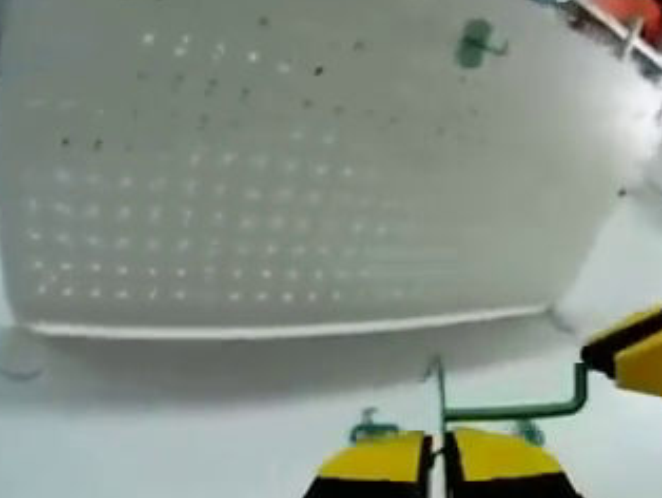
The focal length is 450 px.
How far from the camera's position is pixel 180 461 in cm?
29.7

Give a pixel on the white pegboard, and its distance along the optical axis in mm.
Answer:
[277, 127], 333 mm

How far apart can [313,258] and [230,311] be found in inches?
3.66

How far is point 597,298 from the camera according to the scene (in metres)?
0.704

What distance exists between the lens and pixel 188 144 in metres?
0.316

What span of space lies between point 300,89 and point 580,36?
298mm

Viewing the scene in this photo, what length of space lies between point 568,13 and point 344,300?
3.733m

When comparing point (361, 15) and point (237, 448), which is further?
point (237, 448)

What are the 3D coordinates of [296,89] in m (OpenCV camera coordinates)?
(-0.029, -0.117, 0.320)

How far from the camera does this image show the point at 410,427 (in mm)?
382

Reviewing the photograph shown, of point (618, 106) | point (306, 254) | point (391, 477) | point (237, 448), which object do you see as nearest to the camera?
point (391, 477)

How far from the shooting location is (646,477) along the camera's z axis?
344 millimetres

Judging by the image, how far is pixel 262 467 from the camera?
31.3 cm

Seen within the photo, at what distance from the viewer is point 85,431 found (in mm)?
289

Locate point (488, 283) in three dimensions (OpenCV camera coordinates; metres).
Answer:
(0.194, 0.045, 0.533)

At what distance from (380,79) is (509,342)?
373 millimetres

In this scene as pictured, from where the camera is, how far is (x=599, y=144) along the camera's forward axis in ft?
1.552
